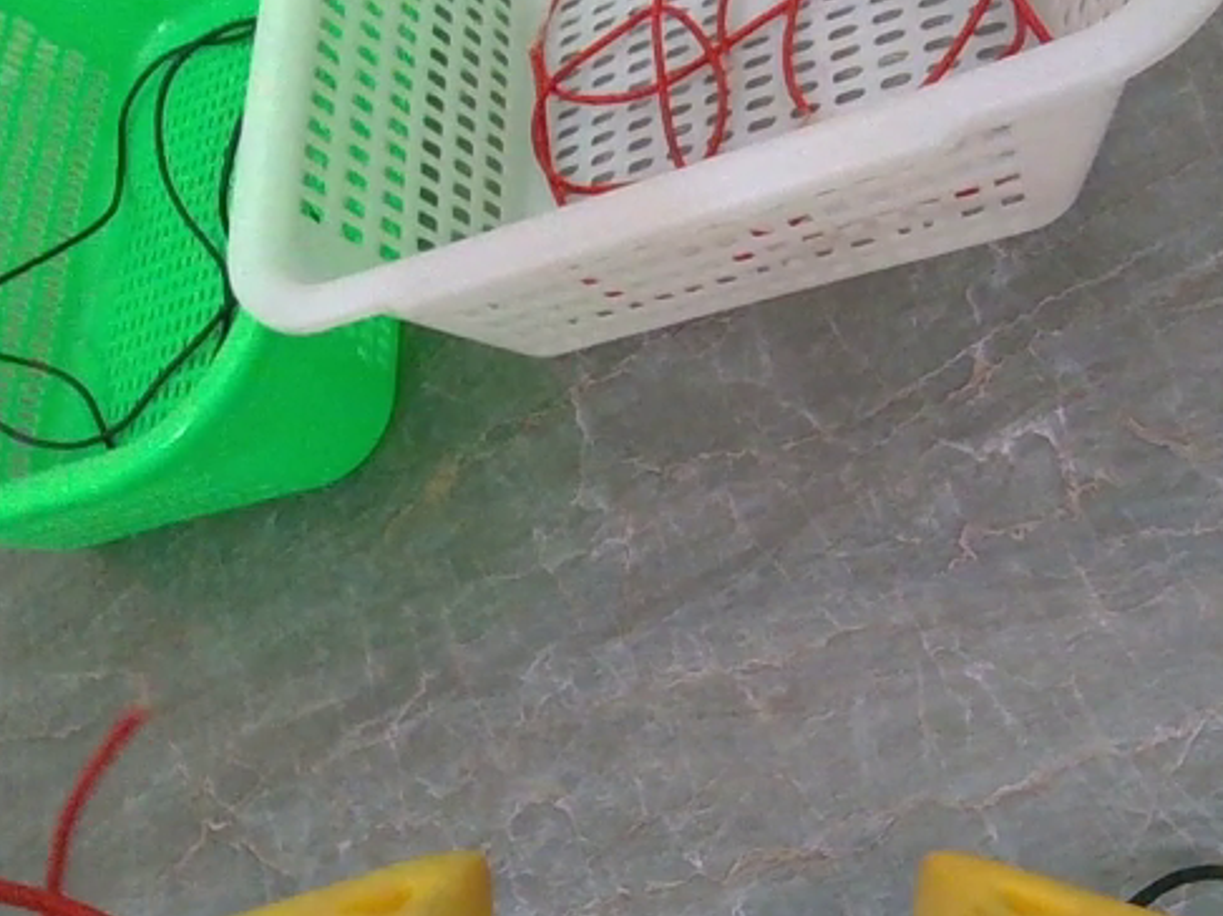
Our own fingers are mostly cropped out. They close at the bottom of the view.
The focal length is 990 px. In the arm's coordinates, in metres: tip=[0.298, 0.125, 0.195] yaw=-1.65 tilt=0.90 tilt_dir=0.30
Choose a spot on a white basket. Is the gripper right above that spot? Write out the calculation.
White basket: at (386, 111)
Going straight down, the gripper lands at: (1011, 895)
Error right in the picture: about -0.164 m
Error up in the picture: about 0.248 m
Picture right, in the arm's axes = (cos(yaw), sin(yaw)) = (cos(-1.65), sin(-1.65)) = (-0.079, -0.997)
Picture up, in the arm's axes = (-sin(yaw), cos(yaw)) = (0.997, -0.079)
Move = error right * picture right + error up * picture up = -0.164 * (-0.079, -0.997) + 0.248 * (0.997, -0.079) = (0.260, 0.144) m
Target = tip + move = (0.298, 0.125) + (0.260, 0.144) = (0.558, 0.269) m
Distance to move = sqrt(0.260^2 + 0.144^2) = 0.297 m
Lined up (within 0.02 m)? 0.297 >= 0.02, so no
